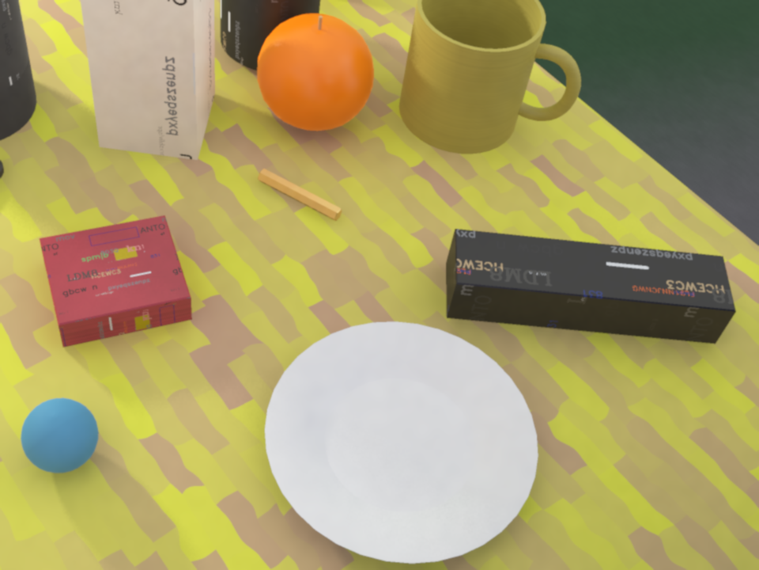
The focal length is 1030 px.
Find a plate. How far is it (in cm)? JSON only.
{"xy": [401, 442], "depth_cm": 59.4}
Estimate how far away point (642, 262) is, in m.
0.66
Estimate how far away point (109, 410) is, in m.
0.59
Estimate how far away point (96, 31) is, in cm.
63.8
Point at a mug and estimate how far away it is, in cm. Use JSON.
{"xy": [474, 81], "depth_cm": 70.2}
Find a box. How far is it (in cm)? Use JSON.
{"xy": [587, 286], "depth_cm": 64.1}
